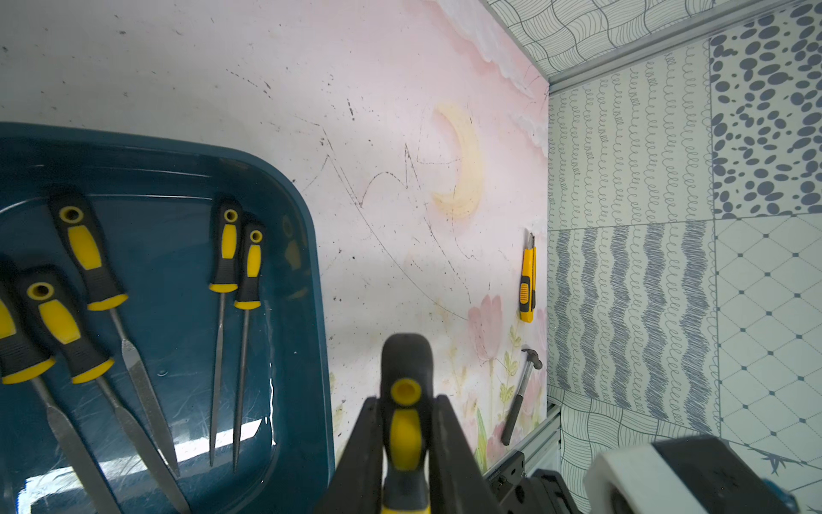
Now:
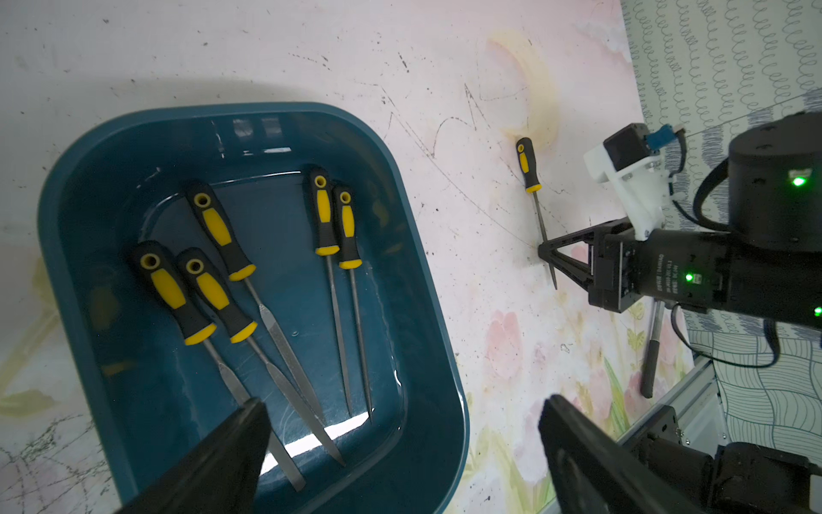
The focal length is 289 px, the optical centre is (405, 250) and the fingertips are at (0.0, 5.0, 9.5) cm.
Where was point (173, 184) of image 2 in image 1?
[35, 187]
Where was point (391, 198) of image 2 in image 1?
[303, 244]
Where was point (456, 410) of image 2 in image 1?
[321, 466]
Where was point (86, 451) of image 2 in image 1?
out of view
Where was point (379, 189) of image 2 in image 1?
[294, 232]
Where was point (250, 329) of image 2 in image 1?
[103, 367]
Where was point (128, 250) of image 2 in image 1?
out of view
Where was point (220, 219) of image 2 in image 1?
[92, 239]
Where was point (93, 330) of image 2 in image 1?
out of view
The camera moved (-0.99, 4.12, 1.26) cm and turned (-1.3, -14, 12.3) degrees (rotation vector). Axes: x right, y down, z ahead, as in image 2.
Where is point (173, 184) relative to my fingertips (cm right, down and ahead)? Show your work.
Match in image 1: (35, 187)
Lens distortion: small
With the camera's turn undone = (35, 187) rotated by (1.3, 14, -12.3) degrees = (174, 251)
Parallax in y = 251 - 184 = 67 px
Pixels from centre = 251 - 250 = 1 px
Depth = (focal length * move down - pixels from centre * move ahead) / parallax = (289 * 4.12 - 1 * 1.26) / 67 = (1190.68 - 1.26) / 67 = 1189.42 / 67 = 17.8 cm
Right of the camera ≈ -14.3 cm
Down from the camera ≈ -3.8 cm
From the fingertips = (right, down, depth) - fingertips = (-14.3, -3.8, 17.8) - (0.0, 5.0, 9.5) = (-14.3, -8.8, 8.3) cm
Would closing now pinch that exact spot? no
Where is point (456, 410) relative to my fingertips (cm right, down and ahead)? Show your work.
Match in image 1: (321, 466)
Lens distortion: small
With the camera's turn undone = (321, 466) rotated by (1.3, 14, -12.3) degrees = (439, 457)
Parallax in y = 457 - 410 = 47 px
Pixels from centre = 457 - 250 = 207 px
Depth = (focal length * move down - pixels from centre * move ahead) / parallax = (289 * 4.12 - 207 * 1.26) / 47 = (1190.68 - 260.82) / 47 = 929.86 / 47 = 19.8 cm
Right of the camera ≈ 3.5 cm
Down from the camera ≈ 10.3 cm
From the fingertips = (right, down, depth) - fingertips = (3.5, 10.3, 19.8) - (0.0, 5.0, 9.5) = (3.5, 5.3, 10.3) cm
Would closing now pinch that exact spot? no
